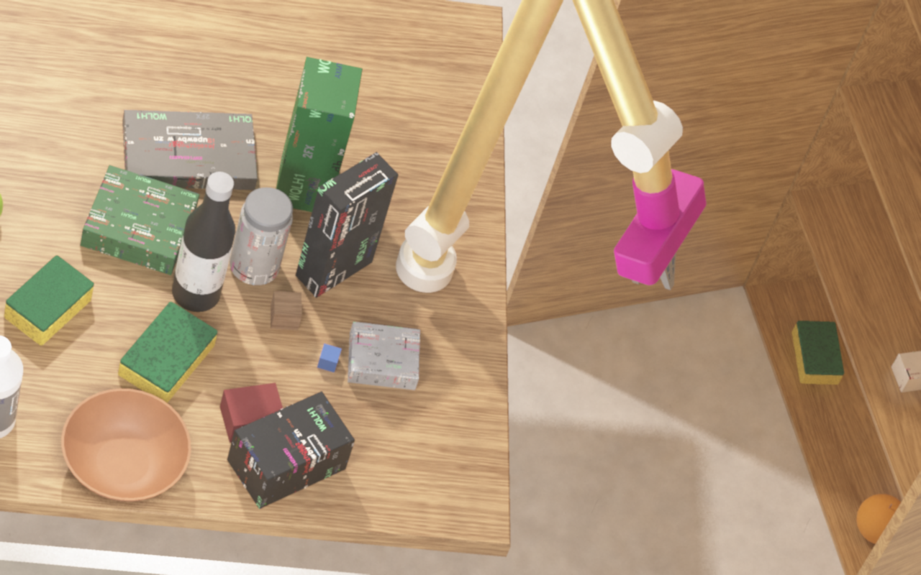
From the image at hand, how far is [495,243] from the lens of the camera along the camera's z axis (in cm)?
400.3

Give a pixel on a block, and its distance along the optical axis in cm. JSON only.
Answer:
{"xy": [329, 358], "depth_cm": 383.5}

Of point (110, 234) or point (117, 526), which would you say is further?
point (117, 526)

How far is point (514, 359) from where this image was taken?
186.91 inches

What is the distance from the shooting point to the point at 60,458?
3713mm

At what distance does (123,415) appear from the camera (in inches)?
147.33

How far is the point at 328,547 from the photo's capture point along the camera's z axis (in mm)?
4510

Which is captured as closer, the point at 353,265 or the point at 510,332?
the point at 353,265

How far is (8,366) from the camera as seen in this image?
3618 mm

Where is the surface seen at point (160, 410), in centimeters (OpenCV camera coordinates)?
(-35.1, 14.4, 373.5)

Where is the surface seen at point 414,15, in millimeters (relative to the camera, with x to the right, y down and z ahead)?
(-60, -357, 4182)

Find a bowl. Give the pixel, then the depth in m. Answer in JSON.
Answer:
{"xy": [126, 445], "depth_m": 3.735}

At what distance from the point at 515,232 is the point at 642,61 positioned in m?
0.67

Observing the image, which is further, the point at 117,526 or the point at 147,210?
the point at 117,526

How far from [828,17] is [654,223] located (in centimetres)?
86.9

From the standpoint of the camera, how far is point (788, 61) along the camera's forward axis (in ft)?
14.38

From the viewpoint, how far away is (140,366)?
3.76m

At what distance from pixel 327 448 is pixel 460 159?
372 mm

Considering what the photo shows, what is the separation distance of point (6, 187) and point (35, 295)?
18.7cm
